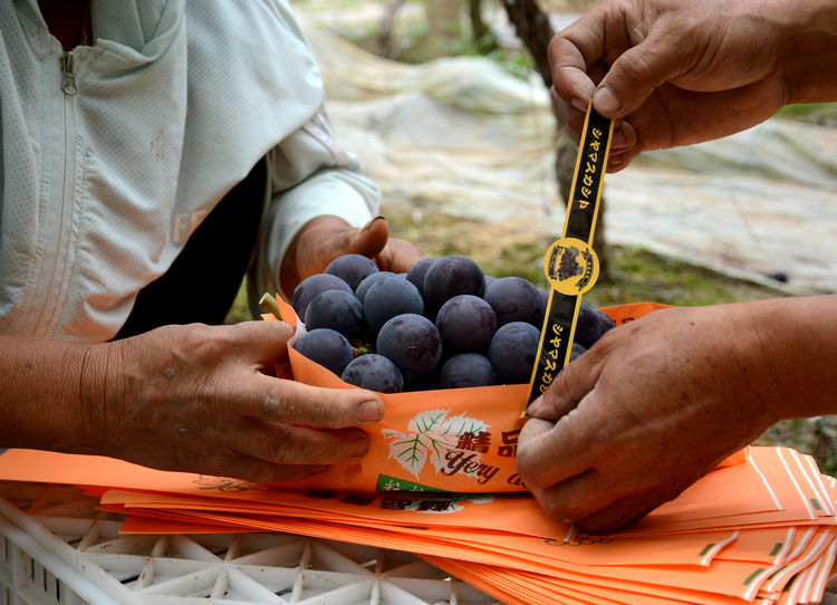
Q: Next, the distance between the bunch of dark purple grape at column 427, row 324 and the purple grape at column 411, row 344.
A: 1.5 centimeters.
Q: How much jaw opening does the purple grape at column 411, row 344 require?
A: 2.9 centimeters.
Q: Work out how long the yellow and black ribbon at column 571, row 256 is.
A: 16.7 centimeters.
